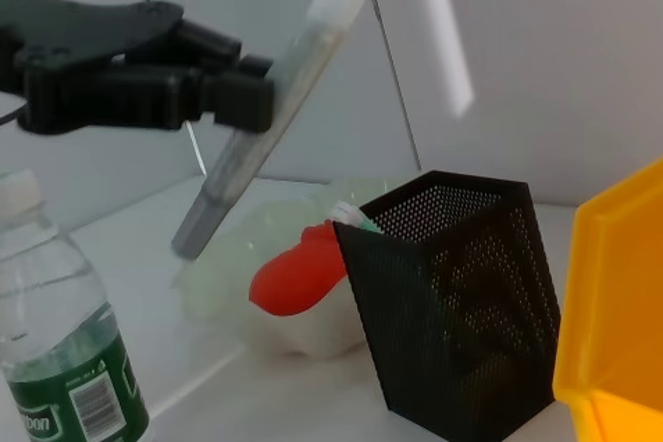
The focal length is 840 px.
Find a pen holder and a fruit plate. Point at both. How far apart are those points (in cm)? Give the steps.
Pen holder: pixel (462, 299), depth ≈ 38.6 cm
Fruit plate: pixel (221, 264), depth ≈ 61.3 cm
Offset in the image plane ≈ 13.6 cm
Depth offset = 61.3 - 38.6 = 22.7 cm
Straight-line distance = sqrt(offset in the image plane^2 + depth offset^2) = sqrt(13.6^2 + 22.7^2) = 26.5 cm
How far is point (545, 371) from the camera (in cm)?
41.7
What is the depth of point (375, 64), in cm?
76.4
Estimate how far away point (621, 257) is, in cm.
33.3
